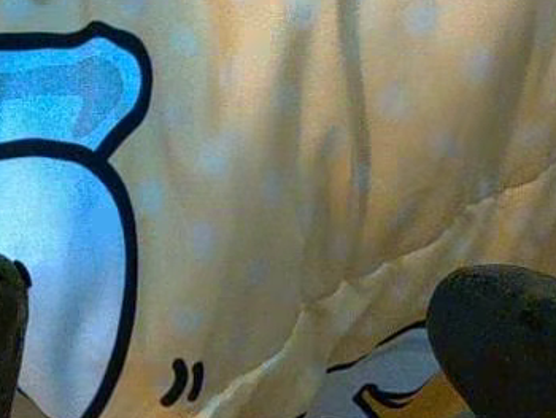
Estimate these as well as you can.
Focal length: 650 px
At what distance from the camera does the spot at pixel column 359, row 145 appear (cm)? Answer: 23.4
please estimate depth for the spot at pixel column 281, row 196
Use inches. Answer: 8.9
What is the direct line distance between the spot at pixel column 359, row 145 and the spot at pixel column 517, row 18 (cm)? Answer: 6.9
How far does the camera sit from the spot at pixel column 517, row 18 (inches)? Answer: 9.3
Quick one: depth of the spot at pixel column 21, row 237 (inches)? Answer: 8.2
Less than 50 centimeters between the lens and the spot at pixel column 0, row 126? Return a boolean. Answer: True
